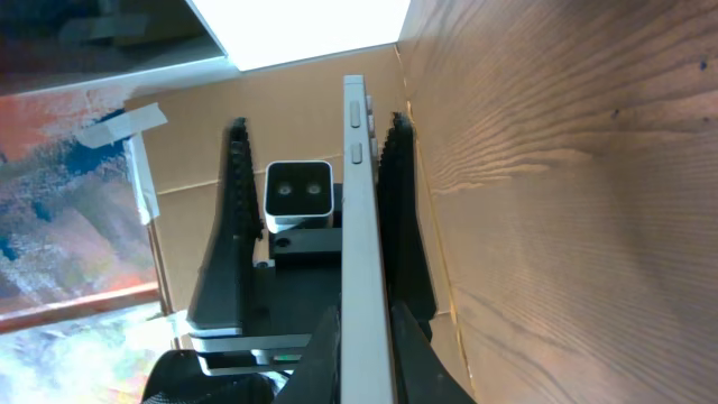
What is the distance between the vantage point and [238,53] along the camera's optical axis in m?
0.724

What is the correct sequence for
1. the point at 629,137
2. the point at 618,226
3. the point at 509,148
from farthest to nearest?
the point at 509,148, the point at 618,226, the point at 629,137

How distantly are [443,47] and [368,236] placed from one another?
517 mm

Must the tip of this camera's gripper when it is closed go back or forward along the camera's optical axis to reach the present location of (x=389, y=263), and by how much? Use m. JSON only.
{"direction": "forward", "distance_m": 0.041}

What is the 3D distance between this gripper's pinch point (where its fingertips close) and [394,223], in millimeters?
49

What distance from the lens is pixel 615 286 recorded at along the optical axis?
280 millimetres

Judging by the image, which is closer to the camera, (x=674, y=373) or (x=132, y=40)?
(x=674, y=373)

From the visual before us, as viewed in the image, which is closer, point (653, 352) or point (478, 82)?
point (653, 352)

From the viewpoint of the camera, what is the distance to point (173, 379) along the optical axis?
20.2 cm

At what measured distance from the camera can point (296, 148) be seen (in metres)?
0.756

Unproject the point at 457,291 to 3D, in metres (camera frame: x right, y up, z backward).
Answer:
(0.200, -0.179, -0.717)

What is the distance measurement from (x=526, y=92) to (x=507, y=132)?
6.0 centimetres

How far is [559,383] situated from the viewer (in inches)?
15.64

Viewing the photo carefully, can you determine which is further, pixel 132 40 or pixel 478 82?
pixel 132 40

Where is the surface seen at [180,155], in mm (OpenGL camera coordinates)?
(-358, 91, -740)

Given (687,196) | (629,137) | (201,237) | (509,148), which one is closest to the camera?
(687,196)

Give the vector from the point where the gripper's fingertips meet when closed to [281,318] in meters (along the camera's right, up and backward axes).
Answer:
(-0.030, -0.013, -0.052)

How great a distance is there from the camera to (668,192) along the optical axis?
21.9cm

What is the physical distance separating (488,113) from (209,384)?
0.392 metres

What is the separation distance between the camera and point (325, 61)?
30.40 inches

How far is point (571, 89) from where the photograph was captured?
0.930 feet

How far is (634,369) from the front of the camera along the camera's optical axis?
0.278m

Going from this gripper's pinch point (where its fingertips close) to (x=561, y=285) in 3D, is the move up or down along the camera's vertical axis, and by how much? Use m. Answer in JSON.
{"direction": "down", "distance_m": 0.048}

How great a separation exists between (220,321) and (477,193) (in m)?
0.449

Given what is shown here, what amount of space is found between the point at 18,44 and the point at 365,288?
1.006 m

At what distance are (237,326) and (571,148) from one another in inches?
11.46

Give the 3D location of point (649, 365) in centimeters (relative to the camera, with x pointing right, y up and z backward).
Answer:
(21.4, -12.0, -26.2)
